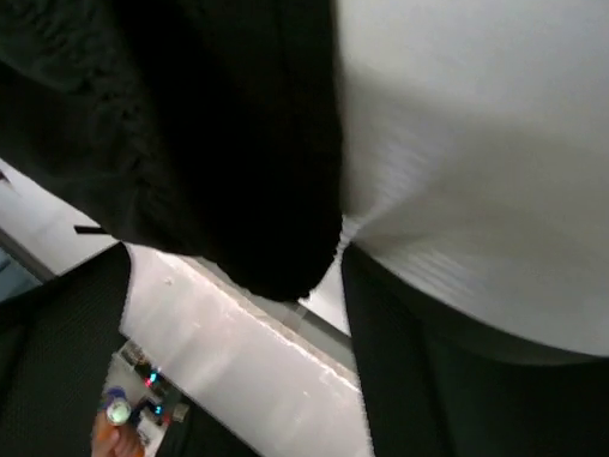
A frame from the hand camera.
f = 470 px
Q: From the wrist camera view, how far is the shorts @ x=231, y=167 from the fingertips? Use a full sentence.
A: From the end effector fingertips to the shorts @ x=231, y=167 it is 3.6 cm.
